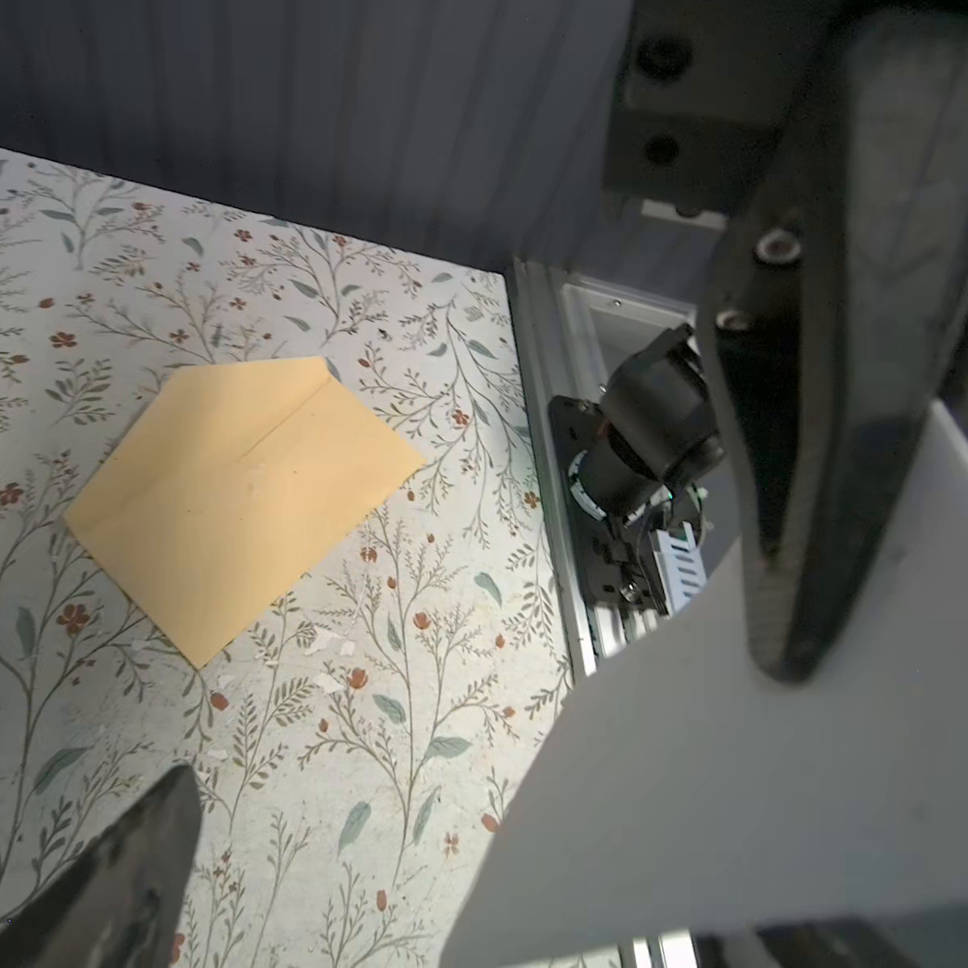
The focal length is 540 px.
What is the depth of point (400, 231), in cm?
61.8
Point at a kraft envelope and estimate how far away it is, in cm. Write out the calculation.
Location: (257, 461)
Edges: (121, 586), (337, 381)
Span in the image = √((337 - 121)² + (586 - 381)²) = 298 px
True span ≈ 21.7 cm
Distance = focal length × true span / span in the image = 540 × 21.7 / 298 = 39.3 cm
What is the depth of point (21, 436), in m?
0.358
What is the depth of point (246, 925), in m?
0.261
